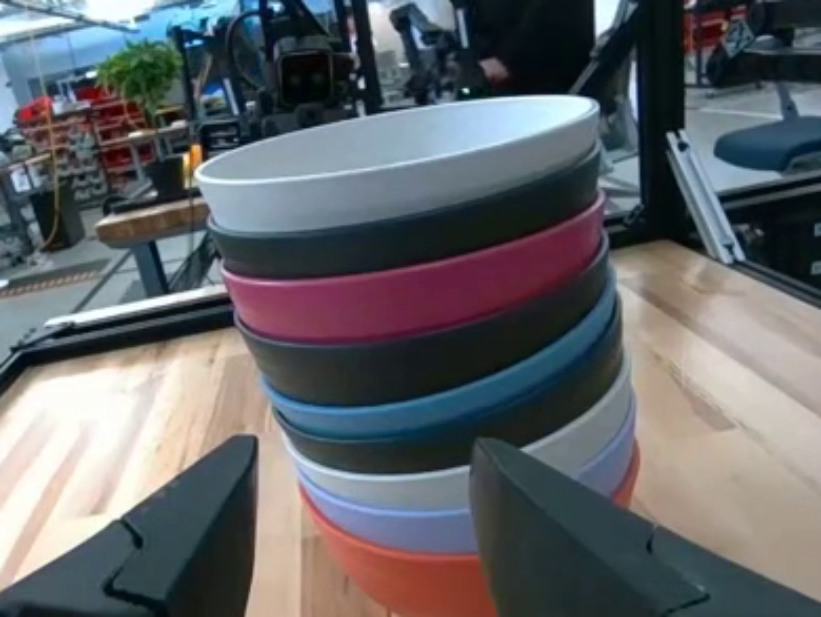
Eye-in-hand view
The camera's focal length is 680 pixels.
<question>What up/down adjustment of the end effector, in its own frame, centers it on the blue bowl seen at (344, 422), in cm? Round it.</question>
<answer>Down 5cm</answer>
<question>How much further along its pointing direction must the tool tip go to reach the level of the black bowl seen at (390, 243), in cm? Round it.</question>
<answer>11cm</answer>
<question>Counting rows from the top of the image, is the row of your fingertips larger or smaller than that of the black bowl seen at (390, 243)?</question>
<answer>Larger</answer>
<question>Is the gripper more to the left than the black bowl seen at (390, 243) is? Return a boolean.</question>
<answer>True</answer>
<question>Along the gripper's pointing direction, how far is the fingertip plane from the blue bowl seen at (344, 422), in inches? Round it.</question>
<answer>5in</answer>
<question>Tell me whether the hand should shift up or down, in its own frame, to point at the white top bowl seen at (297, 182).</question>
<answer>Up</answer>
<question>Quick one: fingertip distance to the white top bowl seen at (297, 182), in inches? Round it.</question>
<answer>5in</answer>
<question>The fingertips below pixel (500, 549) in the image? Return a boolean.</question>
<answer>False</answer>
